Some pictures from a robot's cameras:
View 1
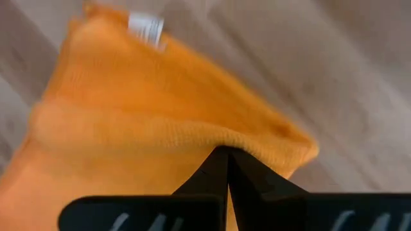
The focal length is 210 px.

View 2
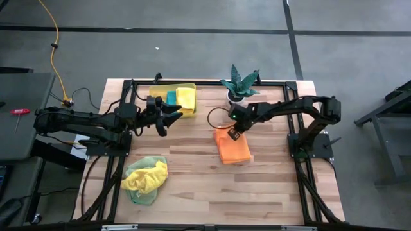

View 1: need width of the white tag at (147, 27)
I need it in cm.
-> 2.1 cm
